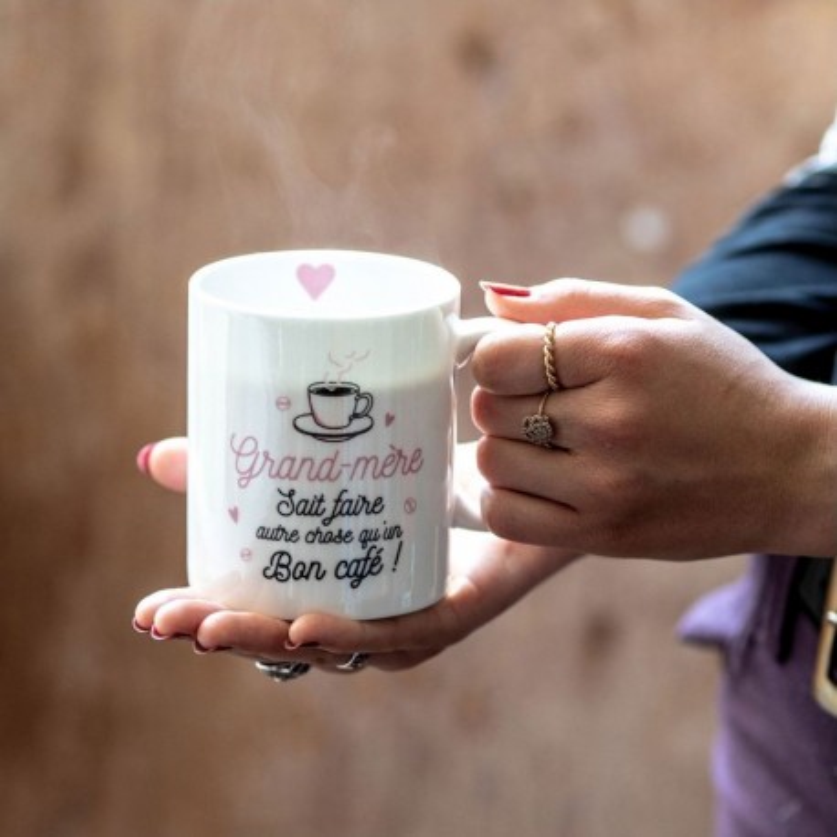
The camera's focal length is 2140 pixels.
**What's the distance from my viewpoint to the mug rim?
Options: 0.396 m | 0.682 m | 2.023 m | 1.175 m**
0.682 m

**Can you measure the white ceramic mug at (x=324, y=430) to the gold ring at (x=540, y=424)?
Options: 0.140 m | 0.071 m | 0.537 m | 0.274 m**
0.071 m

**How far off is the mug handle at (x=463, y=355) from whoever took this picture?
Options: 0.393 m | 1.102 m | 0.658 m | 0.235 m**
0.658 m

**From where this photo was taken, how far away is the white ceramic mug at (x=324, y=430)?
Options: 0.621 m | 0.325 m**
0.621 m

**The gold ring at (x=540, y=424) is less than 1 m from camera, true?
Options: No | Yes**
Yes

